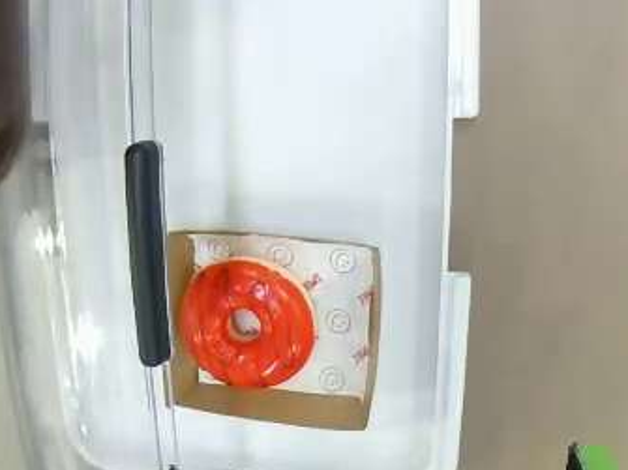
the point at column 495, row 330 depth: 45.4 cm
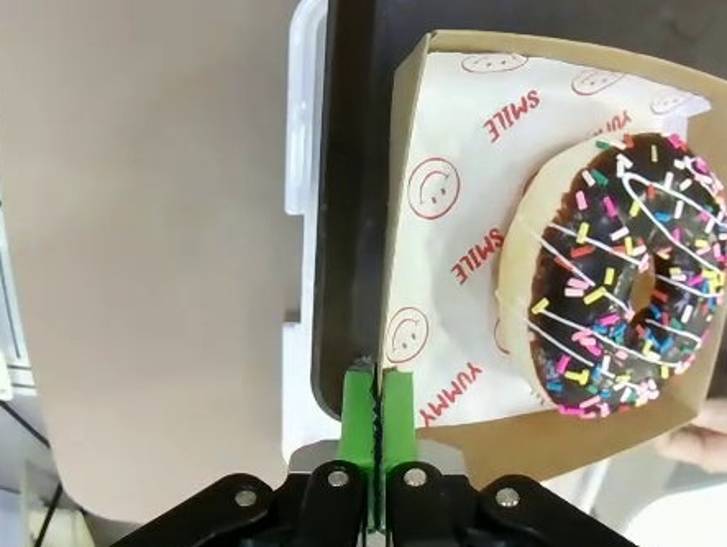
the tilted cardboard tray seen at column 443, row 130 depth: 15.6 cm
